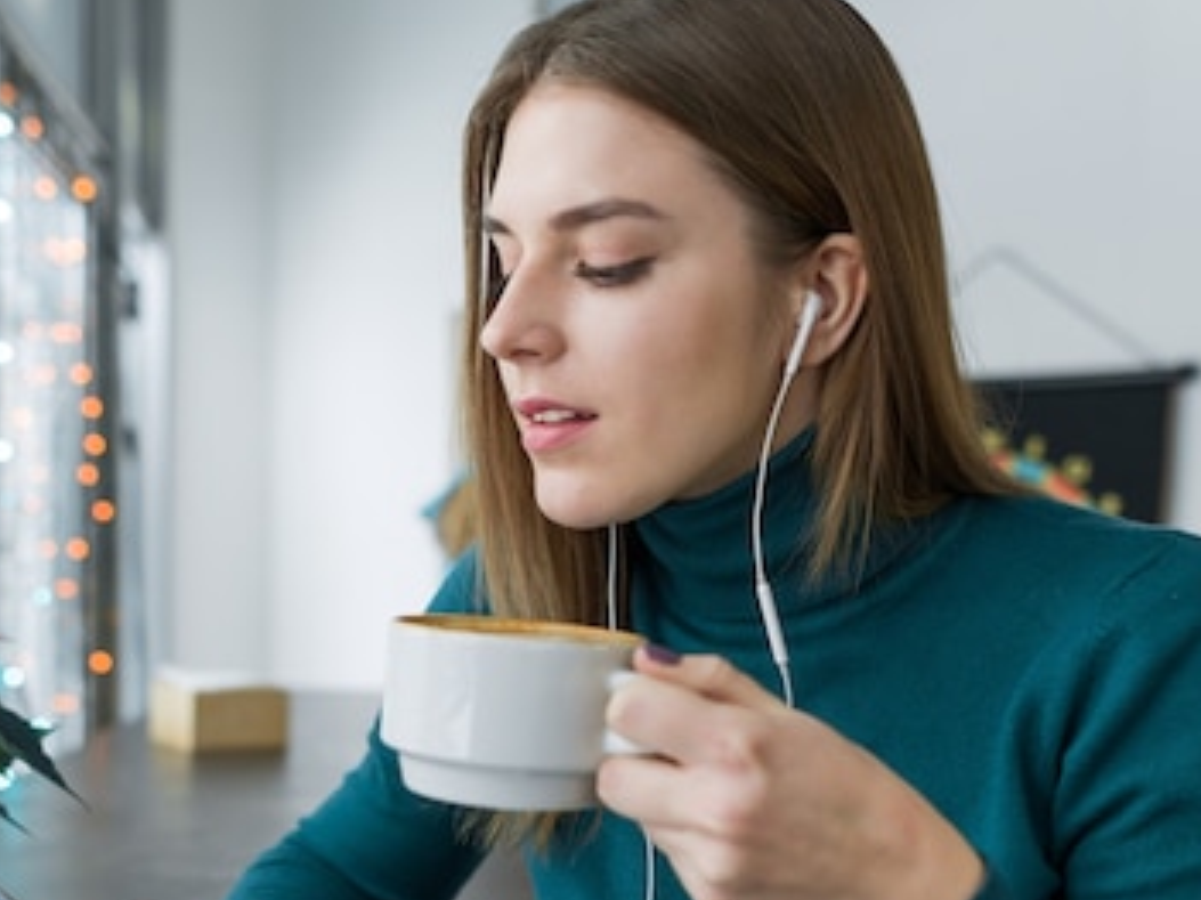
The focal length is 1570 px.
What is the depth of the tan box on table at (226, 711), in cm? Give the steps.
Endpoints: (147, 706), (289, 722)
Real size: about 20.4 cm
Size in pixels = sqrt((289 - 147)^2 + (722 - 706)^2) = 143 px
Distance from the camera = focal length * real size / size in pixels = 1570 * 20.4 / 143 = 224.0 cm
